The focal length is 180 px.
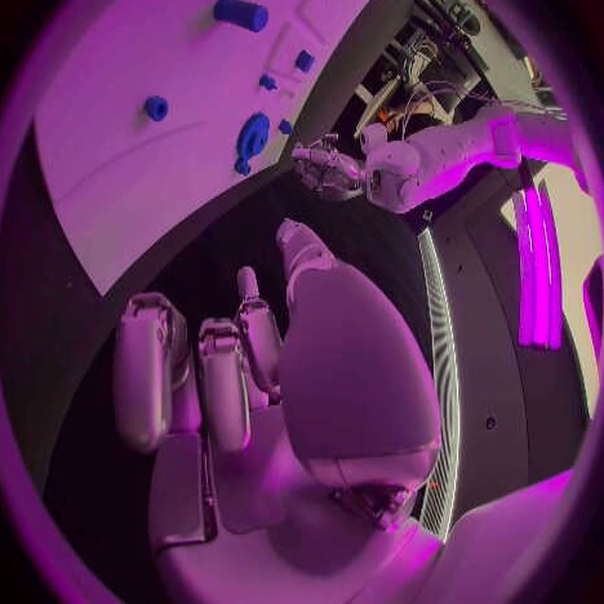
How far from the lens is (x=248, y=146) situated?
203mm

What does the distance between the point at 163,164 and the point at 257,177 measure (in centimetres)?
25.8

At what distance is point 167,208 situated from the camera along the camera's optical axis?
0.499ft

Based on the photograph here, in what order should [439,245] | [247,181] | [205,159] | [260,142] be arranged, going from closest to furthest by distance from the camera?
[205,159]
[260,142]
[247,181]
[439,245]

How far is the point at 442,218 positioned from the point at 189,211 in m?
2.997

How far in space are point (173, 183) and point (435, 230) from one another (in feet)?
9.514

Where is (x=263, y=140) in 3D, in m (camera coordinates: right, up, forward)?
(-0.055, 0.192, 0.211)

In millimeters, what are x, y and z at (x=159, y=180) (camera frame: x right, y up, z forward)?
(-138, 95, 118)

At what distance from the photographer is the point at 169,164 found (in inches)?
4.66

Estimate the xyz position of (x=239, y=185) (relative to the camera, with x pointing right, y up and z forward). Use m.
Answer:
(-0.119, 0.180, 0.292)

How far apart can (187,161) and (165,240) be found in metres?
0.099

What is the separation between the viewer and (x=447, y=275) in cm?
155.0

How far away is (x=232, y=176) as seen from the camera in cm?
24.1

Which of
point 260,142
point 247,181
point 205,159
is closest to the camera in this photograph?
point 205,159

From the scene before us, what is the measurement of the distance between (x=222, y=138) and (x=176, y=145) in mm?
69

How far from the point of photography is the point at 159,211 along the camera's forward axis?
0.467 feet

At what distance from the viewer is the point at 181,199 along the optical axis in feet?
0.547

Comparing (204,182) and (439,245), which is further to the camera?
(439,245)

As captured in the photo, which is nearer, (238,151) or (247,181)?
(238,151)

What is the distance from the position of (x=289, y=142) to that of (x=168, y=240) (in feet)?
1.073

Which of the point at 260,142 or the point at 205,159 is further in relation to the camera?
the point at 260,142

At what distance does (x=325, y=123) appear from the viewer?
454 millimetres

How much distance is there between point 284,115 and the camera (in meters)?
0.239
